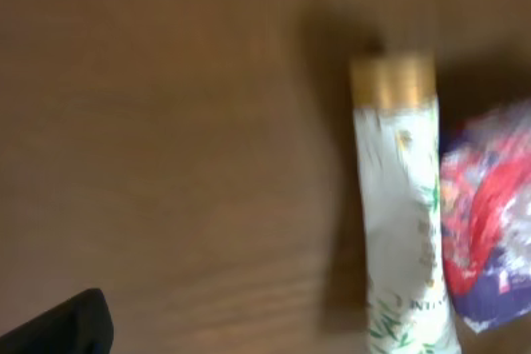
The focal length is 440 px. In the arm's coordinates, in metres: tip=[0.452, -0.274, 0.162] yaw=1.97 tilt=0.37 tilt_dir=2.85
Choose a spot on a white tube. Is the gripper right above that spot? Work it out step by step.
White tube: at (412, 329)
Where the gripper would land: (259, 164)
Offset right in the image: about 0.086 m
Offset up in the image: about -0.097 m
Image right, in the arm's axes = (cos(yaw), sin(yaw)) = (cos(1.97), sin(1.97)) = (-0.389, 0.921)
Image up, in the arm's axes = (-sin(yaw), cos(yaw)) = (-0.921, -0.389)
Move = offset right * image right + offset up * image up = 0.086 * (-0.389, 0.921) + (-0.097) * (-0.921, -0.389) = (0.056, 0.117) m
Goal = tip + move = (0.452, -0.274) + (0.056, 0.117) = (0.508, -0.157) m
Distance to move = sqrt(0.056^2 + 0.117^2) = 0.130 m
Lined up (within 0.02 m)? 0.130 >= 0.02, so no
